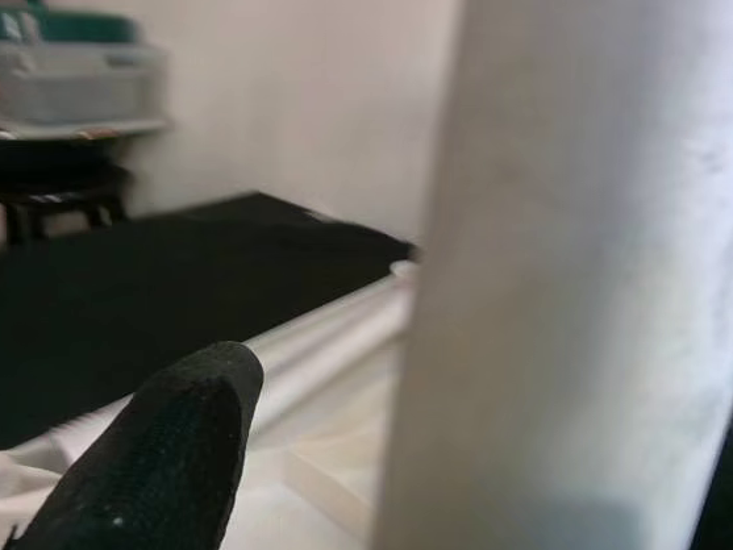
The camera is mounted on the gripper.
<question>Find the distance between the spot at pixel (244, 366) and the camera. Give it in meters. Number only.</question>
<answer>0.090</answer>
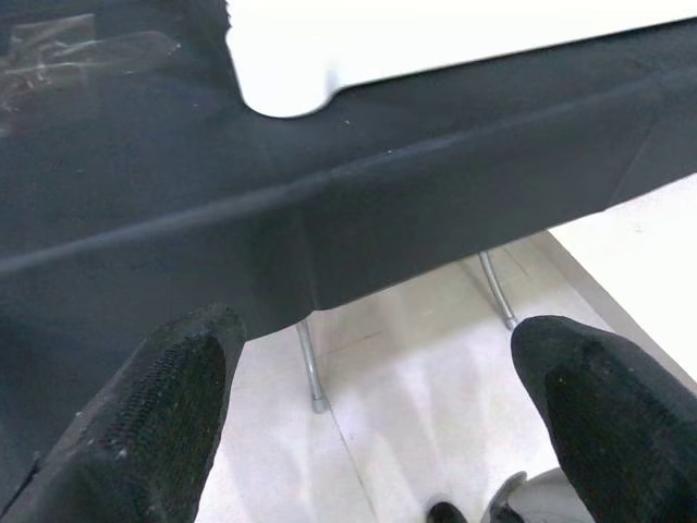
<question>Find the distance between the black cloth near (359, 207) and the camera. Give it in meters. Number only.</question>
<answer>0.260</answer>
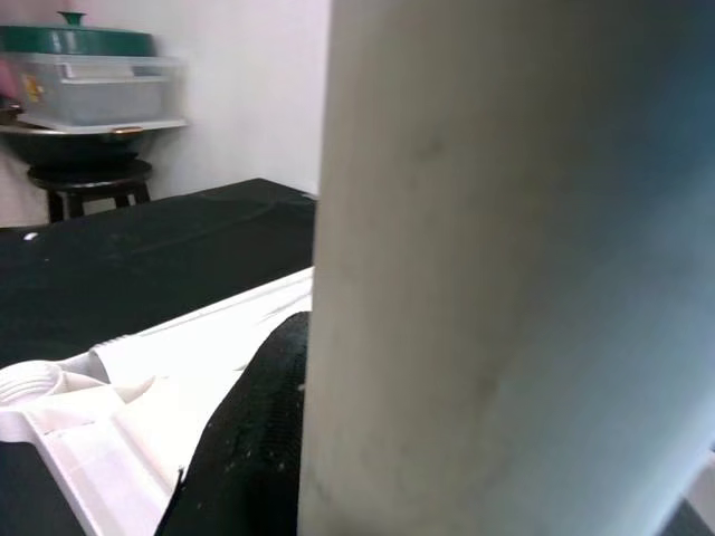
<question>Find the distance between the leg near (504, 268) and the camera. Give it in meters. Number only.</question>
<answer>0.045</answer>
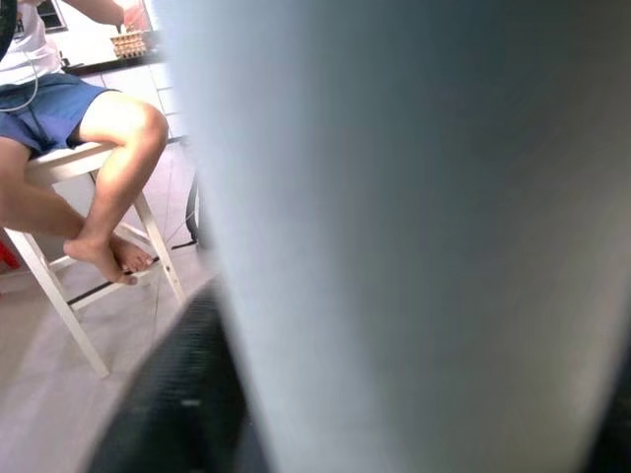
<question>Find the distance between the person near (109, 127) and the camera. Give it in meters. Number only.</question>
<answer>0.939</answer>
